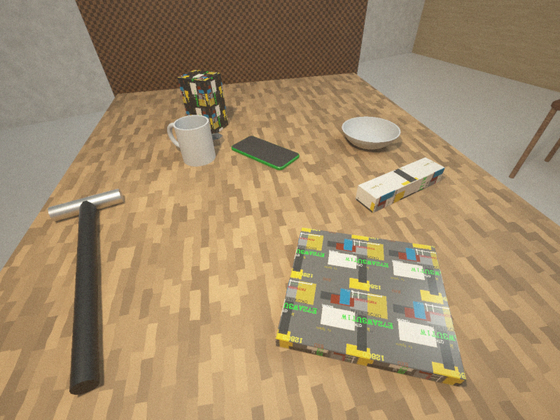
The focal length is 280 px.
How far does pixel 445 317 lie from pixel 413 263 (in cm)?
7.7

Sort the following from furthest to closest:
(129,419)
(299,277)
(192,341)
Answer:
1. (299,277)
2. (192,341)
3. (129,419)

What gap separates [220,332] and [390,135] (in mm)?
559

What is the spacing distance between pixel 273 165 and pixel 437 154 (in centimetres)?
36.5

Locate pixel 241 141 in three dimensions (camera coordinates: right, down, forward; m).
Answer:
(-0.093, -0.165, 0.672)

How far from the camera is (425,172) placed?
0.514 meters

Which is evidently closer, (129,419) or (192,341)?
(129,419)

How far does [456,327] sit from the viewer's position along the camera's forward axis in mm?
334

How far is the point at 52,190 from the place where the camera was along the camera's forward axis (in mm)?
1752

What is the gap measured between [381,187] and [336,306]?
23.9 centimetres

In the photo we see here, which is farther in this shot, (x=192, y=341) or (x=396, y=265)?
(x=396, y=265)

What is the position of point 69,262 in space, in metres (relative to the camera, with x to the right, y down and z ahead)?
(-0.314, 0.078, 0.421)

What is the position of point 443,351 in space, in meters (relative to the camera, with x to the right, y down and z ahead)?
(0.171, 0.148, 0.294)

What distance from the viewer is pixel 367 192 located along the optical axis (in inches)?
18.72

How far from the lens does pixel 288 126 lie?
0.743 m

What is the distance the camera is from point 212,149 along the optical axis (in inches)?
24.10

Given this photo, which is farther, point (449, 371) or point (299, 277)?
point (299, 277)

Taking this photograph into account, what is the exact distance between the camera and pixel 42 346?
1.076 feet

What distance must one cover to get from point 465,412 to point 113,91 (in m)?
1.169

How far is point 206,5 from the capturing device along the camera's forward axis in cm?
85.1

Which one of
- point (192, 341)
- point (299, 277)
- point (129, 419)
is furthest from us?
point (299, 277)

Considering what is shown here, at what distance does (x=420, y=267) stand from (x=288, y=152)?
36.7 centimetres

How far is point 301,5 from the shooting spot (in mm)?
899
